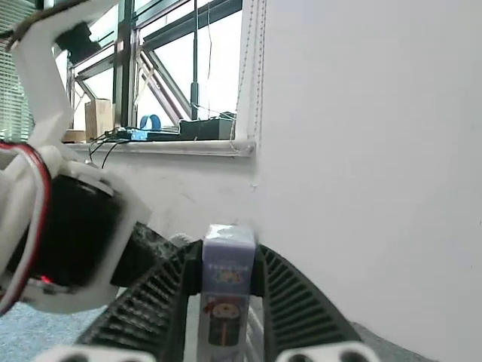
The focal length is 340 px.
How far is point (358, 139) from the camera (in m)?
0.497
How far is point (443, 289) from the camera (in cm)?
40.4
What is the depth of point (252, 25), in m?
0.677
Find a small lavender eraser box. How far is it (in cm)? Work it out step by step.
Location: (226, 291)
Edge pixels: (201, 292), (250, 295)
Span in the image = √((250 − 201)² + (295 − 292)²) = 49 px
Real span ≈ 1.7 cm
Distance from the camera = focal length × real span ÷ span in the image = 340 × 1.7 ÷ 49 = 11.8 cm
